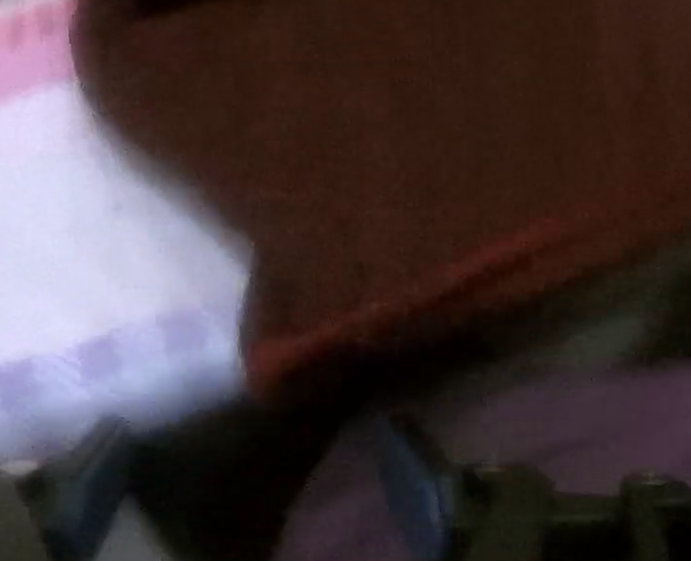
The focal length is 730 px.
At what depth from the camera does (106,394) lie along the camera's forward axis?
0.660ft

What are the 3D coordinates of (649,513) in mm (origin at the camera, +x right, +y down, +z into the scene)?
(38, 29, 81)

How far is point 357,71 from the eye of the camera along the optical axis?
1.066 ft

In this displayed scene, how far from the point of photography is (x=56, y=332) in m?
0.20

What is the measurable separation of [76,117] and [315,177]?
0.538 feet

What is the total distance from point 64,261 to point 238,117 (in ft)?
0.34

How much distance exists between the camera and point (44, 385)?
19.8cm

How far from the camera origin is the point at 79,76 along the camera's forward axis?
374 millimetres

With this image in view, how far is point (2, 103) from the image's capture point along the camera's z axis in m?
0.39

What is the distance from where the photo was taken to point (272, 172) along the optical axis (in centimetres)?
26.0

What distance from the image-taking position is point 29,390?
7.75 inches

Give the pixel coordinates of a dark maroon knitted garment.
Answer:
(460, 117)

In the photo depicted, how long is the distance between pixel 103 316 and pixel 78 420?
0.03 meters

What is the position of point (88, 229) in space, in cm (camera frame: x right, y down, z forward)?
(-9.3, -1.8, 25.1)
